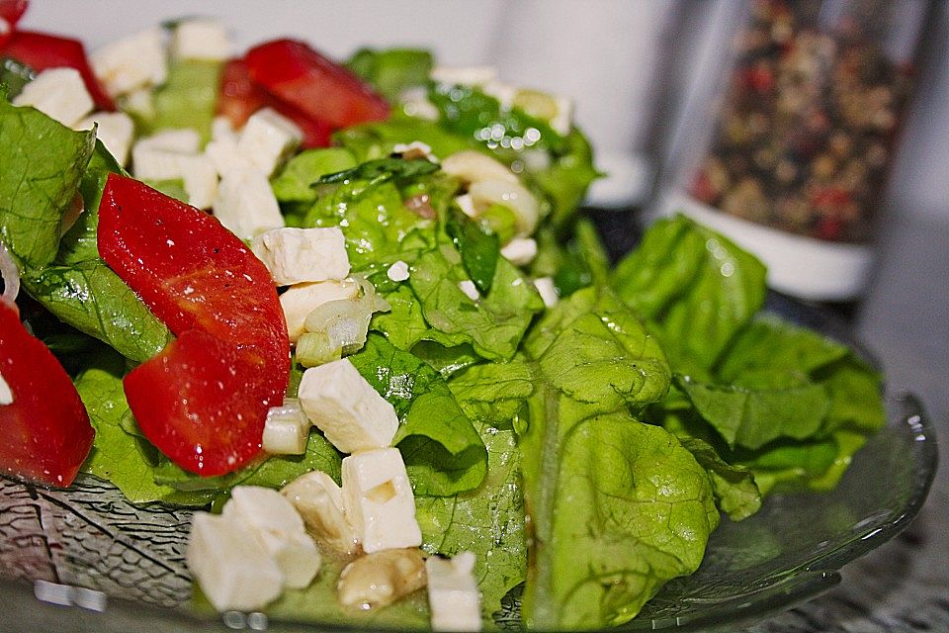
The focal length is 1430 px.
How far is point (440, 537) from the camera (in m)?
0.235
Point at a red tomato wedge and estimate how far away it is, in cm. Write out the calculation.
Pixel: (193, 308)
Edges: (142, 183), (240, 465)
Size in the image = √((240 - 142)² + (465 - 183)²) = 299 px
Real size ≈ 4.9 cm
Distance = focal length × real size / size in the image = 1430 × 4.9 / 299 = 23.4 cm
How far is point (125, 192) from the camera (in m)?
0.239
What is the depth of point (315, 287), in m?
0.248
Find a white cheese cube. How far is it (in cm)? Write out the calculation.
Pixel: (380, 499)
Edges: (365, 451), (394, 548)
Size in the image = √((394 - 365)² + (548 - 451)²) = 101 px
Real size ≈ 1.6 cm
Distance = focal length × real size / size in the image = 1430 × 1.6 / 101 = 22.7 cm
